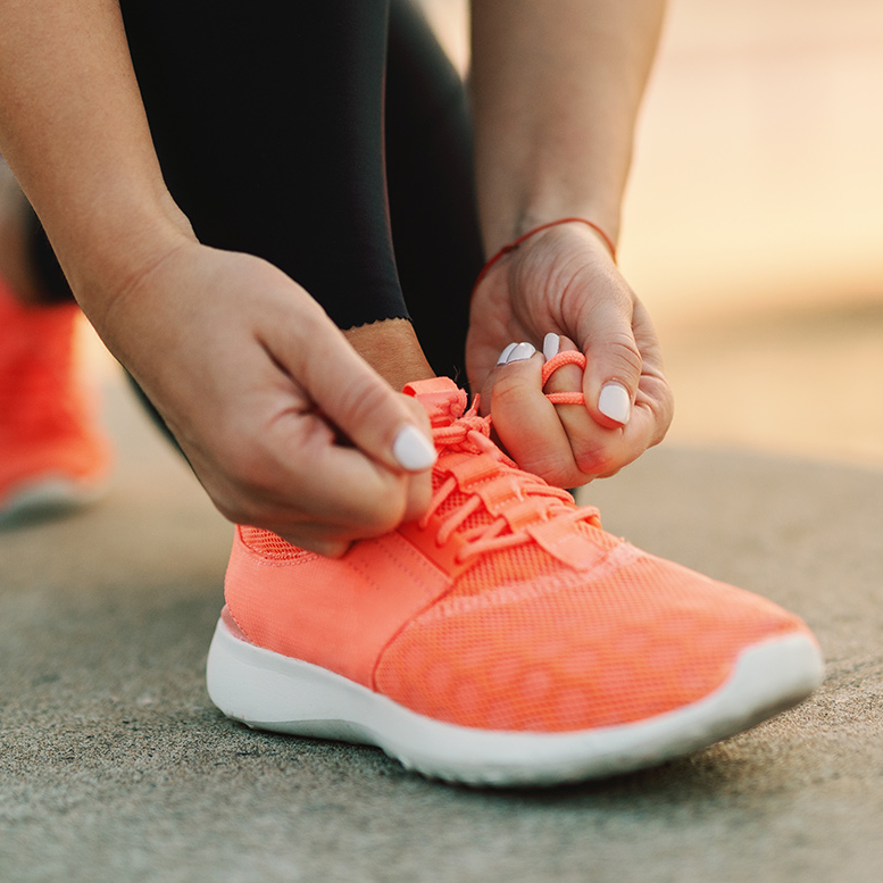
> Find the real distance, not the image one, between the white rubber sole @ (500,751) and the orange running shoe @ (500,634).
Approx. 4.4 centimeters
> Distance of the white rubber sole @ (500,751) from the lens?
Approx. 65.7 centimeters
